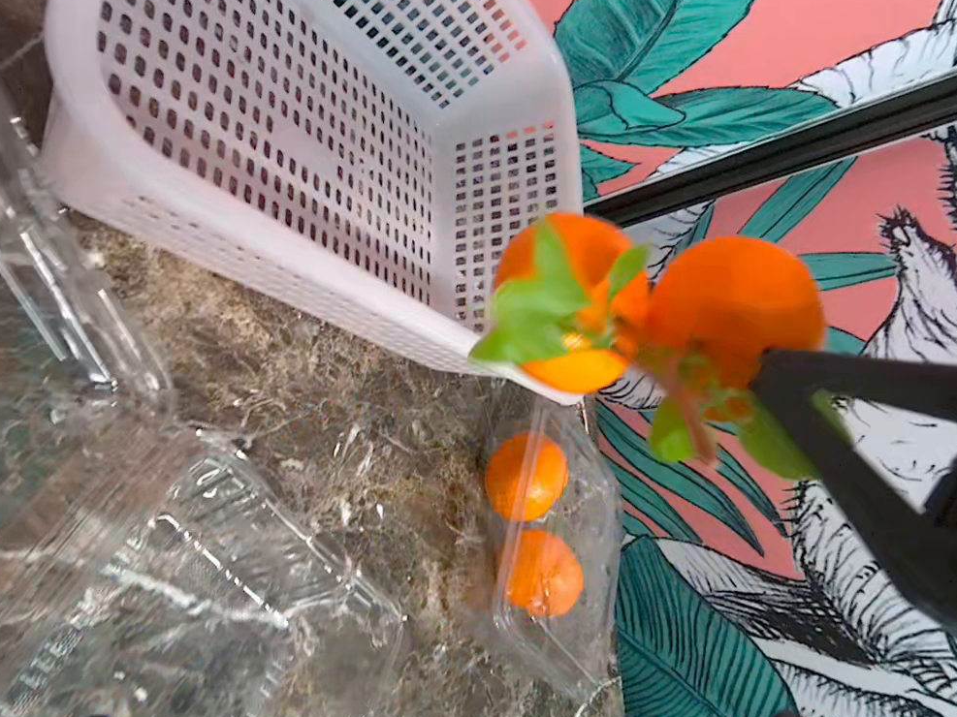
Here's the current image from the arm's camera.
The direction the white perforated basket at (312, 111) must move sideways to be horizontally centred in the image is right.
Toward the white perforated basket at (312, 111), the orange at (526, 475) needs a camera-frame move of 0.14 m to the left, 0.22 m up and 0.04 m back.
